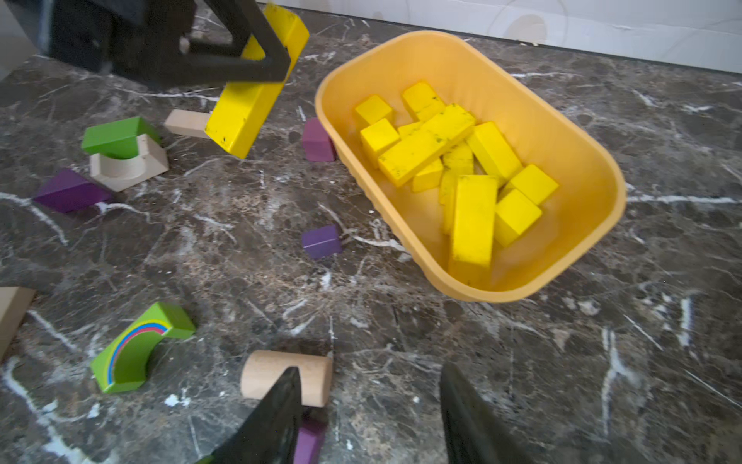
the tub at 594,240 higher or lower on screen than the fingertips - Higher.
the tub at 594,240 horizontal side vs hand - Right.
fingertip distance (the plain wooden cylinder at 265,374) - 12.3 cm.
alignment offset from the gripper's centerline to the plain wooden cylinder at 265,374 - 7.4 cm to the left / 7.9 cm down.
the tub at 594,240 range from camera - 16.9 cm.
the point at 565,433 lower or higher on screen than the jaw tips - Lower.
